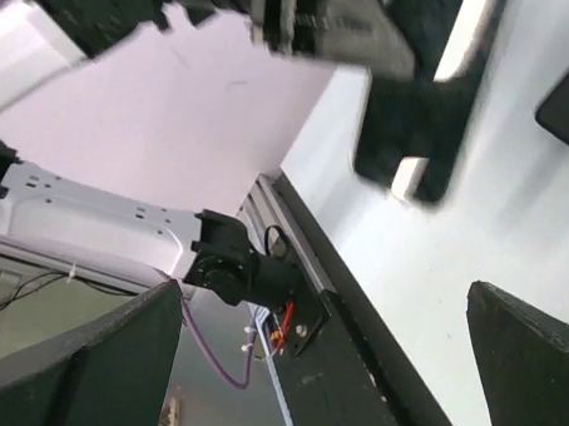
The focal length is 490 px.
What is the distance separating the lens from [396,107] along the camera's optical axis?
0.978 feet

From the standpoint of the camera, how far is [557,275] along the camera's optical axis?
325mm

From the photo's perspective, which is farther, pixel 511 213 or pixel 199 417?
pixel 199 417

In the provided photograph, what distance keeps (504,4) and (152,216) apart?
0.41 meters

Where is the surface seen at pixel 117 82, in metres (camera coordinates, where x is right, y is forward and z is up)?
(-0.253, 0.778, 0.199)

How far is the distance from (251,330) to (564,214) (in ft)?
1.50

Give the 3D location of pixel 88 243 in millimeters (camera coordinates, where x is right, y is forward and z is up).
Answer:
(-199, 517, -32)

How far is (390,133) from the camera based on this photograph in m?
0.31

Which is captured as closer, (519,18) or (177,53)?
(519,18)

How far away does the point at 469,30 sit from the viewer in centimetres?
26.1

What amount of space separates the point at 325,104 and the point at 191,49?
22.2 cm

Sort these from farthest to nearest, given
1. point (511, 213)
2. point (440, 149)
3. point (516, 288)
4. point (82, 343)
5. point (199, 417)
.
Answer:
point (199, 417), point (511, 213), point (516, 288), point (440, 149), point (82, 343)

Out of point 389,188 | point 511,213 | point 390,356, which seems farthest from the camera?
point 390,356

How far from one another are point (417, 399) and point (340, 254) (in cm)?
21.6

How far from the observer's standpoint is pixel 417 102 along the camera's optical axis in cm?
29.0

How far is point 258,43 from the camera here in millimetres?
311

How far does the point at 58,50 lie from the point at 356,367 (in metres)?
0.37

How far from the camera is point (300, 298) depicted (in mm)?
597

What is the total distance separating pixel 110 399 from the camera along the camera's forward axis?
0.10m

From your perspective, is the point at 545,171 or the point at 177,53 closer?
the point at 545,171

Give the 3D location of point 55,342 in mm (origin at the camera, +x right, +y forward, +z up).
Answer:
(-45, 100, -26)

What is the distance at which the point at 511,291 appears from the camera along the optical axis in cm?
35.4

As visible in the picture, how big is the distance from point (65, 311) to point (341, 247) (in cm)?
58.1
